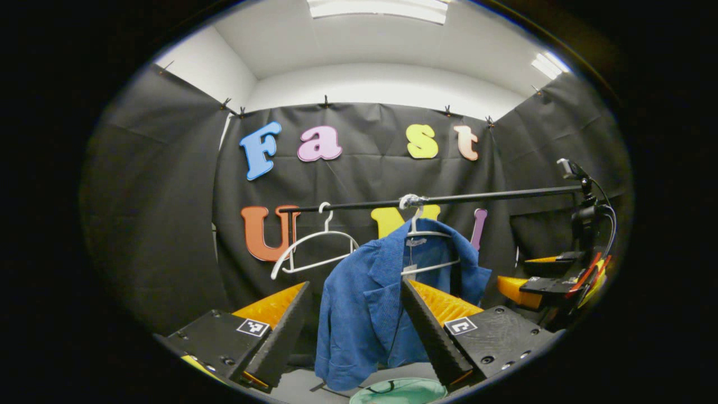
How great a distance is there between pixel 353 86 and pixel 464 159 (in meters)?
1.509

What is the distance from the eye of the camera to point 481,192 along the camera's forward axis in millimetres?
754

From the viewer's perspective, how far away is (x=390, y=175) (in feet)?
2.666

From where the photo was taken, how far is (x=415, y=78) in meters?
1.470

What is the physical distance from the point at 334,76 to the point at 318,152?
160.6cm

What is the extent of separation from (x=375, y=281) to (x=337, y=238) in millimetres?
448

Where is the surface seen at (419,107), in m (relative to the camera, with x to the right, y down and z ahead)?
(0.381, -0.669, 0.897)

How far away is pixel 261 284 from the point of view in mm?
707

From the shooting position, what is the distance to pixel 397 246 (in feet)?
1.036

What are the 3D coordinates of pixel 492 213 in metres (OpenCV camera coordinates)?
(0.686, 0.054, 0.718)

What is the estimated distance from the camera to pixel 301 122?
855mm

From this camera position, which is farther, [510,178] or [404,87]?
[404,87]

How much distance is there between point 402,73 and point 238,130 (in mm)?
1897

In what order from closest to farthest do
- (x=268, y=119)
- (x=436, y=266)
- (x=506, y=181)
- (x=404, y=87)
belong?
(x=436, y=266) < (x=506, y=181) < (x=268, y=119) < (x=404, y=87)

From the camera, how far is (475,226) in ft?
2.357

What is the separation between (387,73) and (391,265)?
225.4 cm

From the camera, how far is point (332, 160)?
0.810m

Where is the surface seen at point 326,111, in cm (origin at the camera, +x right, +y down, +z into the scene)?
(-17.5, -60.3, 89.0)

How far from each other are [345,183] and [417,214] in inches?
19.02

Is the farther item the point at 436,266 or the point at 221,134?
the point at 221,134

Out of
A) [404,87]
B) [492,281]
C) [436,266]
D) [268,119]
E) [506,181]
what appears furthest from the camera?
[404,87]

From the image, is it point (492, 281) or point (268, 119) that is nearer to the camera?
point (492, 281)

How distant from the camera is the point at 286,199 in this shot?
2.530 feet
